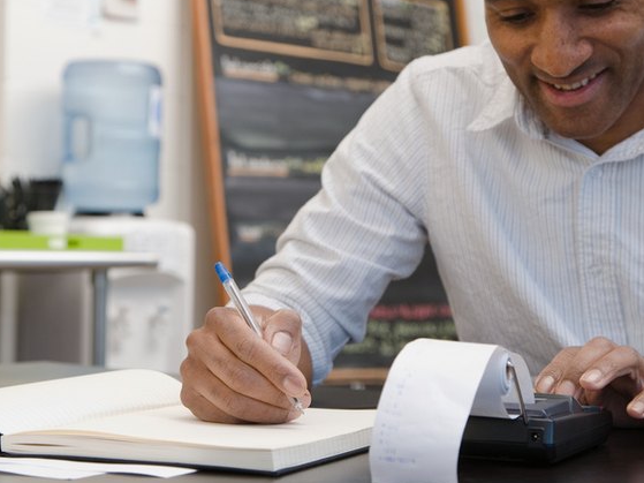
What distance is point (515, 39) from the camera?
1.26 metres

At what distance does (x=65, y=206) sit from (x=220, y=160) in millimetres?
564

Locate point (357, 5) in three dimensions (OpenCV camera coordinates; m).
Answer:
(0.12, -0.81, 4.00)

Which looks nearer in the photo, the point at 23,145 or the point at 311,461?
the point at 311,461

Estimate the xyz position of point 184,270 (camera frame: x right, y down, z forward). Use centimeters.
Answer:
(-37, 8, 311)

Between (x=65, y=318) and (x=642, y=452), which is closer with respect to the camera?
(x=642, y=452)

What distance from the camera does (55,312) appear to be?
3156 millimetres

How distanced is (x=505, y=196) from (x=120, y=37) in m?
2.22

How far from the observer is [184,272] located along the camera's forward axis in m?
3.11

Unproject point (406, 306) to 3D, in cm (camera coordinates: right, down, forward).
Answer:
(29, 22, 403)

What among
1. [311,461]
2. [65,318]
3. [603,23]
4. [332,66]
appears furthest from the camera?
[332,66]

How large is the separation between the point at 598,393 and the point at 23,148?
2.53m

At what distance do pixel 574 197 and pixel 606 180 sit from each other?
4 cm

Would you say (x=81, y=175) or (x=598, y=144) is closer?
(x=598, y=144)

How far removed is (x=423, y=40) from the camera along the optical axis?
4206mm

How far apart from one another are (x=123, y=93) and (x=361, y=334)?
1991 millimetres

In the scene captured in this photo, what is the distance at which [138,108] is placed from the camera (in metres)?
3.25

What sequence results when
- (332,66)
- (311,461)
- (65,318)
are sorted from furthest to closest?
(332,66) → (65,318) → (311,461)

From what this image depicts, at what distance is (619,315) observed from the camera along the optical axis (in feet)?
4.48

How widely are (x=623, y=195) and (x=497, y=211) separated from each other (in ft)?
0.54

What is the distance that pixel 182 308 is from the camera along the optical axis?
3.12m

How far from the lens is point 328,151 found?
384 centimetres

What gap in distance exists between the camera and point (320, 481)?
70 cm
